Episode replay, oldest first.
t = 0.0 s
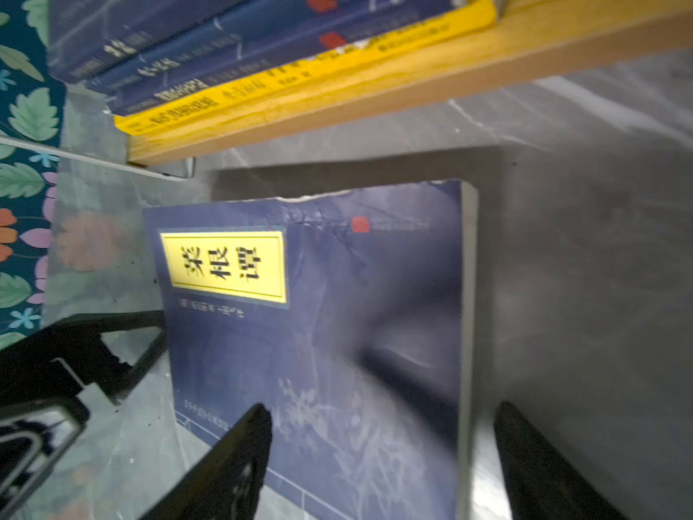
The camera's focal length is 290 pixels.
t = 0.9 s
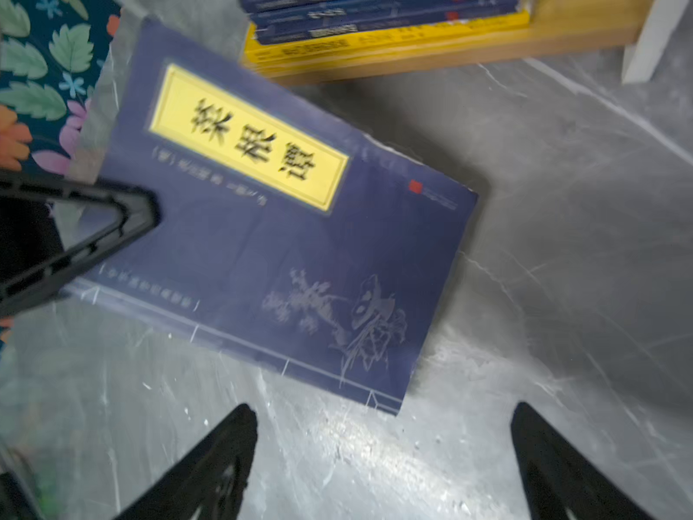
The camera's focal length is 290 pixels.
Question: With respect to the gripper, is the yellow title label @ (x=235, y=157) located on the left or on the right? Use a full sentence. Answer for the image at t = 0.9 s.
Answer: Horizontally, the yellow title label @ (x=235, y=157) is offset from the gripper to the left.

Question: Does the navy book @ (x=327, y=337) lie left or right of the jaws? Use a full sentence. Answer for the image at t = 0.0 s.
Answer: With respect to the fingers, the navy book @ (x=327, y=337) is located on the left.

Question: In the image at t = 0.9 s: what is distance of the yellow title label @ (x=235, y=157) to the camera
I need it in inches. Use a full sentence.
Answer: The depth of the yellow title label @ (x=235, y=157) is 6.1 in.

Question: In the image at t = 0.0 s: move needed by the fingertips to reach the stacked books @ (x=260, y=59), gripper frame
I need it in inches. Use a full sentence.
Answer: The arm brings its fingertips to the stacked books @ (x=260, y=59) by translating the gripper 1.4 in left, 3.8 in up and 1.7 in forward.

